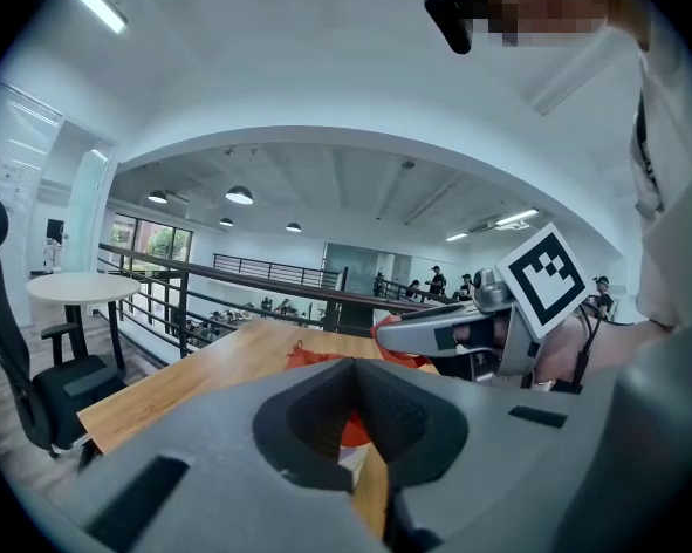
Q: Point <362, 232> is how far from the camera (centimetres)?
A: 669.9 cm
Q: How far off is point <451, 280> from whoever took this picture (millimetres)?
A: 6524 mm
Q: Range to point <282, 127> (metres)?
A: 1.085 m
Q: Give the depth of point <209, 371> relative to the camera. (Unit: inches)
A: 18.2 in
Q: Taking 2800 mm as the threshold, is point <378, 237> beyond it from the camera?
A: yes
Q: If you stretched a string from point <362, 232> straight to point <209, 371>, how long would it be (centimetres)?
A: 664.4 cm
